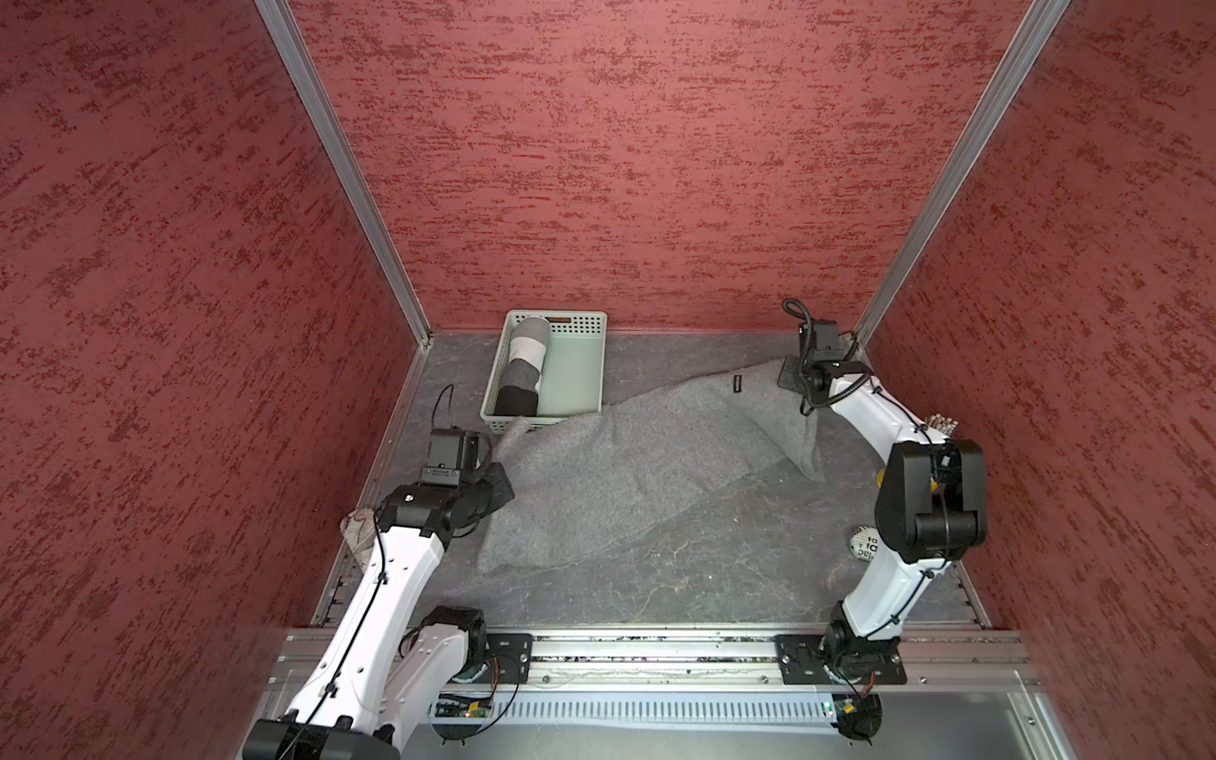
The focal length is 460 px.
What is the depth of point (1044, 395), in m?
0.733
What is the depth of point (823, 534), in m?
0.893
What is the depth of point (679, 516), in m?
0.919
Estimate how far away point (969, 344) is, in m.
0.890
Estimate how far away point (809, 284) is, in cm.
114.0
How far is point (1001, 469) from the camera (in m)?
0.812
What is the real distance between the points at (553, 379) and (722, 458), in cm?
44.8
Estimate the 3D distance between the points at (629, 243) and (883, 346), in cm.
71.7
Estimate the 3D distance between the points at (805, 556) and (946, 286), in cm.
62.9
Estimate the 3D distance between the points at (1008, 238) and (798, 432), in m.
0.496
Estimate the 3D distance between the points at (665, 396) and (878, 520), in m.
0.589
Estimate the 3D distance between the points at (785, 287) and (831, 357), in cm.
43.7
